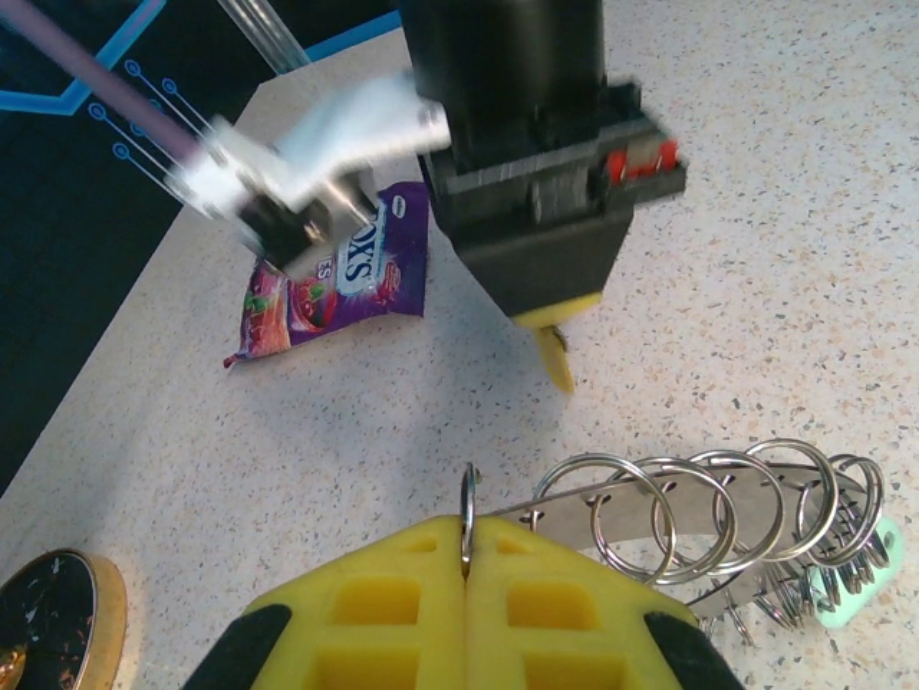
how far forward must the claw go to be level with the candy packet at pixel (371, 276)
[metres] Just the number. 0.289
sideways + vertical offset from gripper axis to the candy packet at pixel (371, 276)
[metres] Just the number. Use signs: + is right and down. (-0.066, 0.058)
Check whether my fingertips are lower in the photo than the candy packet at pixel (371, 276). yes
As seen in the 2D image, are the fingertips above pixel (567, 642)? yes
